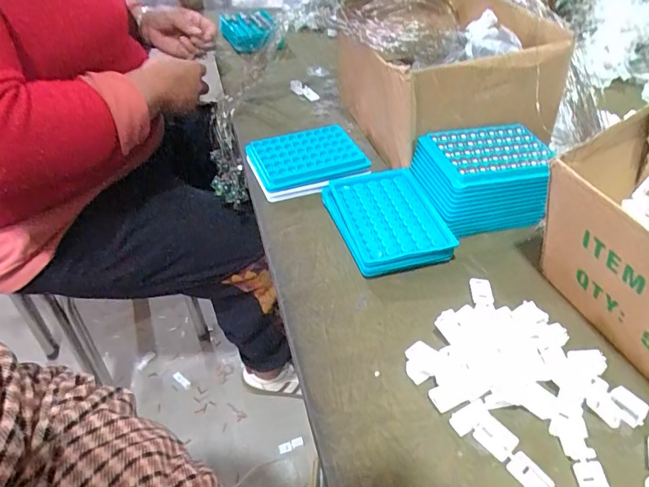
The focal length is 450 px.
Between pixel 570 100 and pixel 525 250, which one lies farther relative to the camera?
pixel 570 100

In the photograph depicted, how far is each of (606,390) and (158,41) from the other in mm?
855

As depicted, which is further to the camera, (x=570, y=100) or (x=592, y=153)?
(x=570, y=100)

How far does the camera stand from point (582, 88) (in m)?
0.528

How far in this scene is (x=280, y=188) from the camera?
1.685 ft

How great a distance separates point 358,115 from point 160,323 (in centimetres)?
90.7

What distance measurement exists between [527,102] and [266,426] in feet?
2.885

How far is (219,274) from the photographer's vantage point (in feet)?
2.421

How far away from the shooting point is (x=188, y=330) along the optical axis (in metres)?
1.240

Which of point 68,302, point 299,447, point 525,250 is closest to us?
point 525,250

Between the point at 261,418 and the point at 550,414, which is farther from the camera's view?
the point at 261,418

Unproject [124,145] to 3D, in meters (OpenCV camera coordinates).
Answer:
(-0.280, -0.137, 0.631)

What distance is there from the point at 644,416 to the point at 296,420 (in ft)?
2.713

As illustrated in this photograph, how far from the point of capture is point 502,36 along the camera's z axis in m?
0.485

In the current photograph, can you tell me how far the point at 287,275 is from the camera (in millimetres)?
433

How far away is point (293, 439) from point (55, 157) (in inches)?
29.52

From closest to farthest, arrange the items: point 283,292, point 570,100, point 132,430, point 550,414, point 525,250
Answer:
point 132,430
point 550,414
point 283,292
point 525,250
point 570,100

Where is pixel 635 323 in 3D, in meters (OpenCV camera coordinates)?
(0.235, 0.060, 0.341)

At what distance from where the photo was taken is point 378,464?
309 millimetres

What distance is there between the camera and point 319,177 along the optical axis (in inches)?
20.60

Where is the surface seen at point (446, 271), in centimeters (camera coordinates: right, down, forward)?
(11.9, 2.8, 44.2)

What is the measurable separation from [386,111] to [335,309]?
24.6 centimetres

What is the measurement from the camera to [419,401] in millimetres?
341
